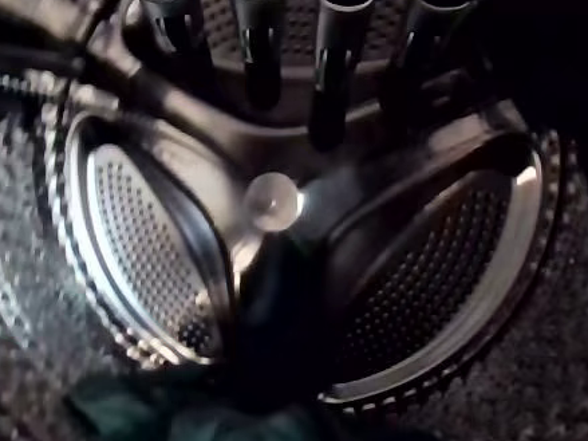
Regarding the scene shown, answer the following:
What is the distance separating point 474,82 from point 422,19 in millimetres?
57

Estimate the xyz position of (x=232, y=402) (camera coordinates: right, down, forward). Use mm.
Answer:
(-15, 45, 95)

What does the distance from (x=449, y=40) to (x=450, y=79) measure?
64 mm

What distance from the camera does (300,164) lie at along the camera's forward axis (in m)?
0.126

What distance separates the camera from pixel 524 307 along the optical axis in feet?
0.537

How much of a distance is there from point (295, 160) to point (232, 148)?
0.065 feet

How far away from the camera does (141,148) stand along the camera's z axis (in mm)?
127

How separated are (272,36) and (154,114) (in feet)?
0.147

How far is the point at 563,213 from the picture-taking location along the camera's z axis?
16.5 cm

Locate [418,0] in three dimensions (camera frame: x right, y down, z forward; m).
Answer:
(0.031, -0.054, 0.109)

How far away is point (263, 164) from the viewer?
0.125m

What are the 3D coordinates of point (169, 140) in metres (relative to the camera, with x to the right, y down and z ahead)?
(-0.039, -0.025, 0.128)

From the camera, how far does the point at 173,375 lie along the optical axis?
0.503 feet

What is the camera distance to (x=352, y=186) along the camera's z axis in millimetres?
122

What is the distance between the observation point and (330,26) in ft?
0.424

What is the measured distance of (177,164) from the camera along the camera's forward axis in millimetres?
128
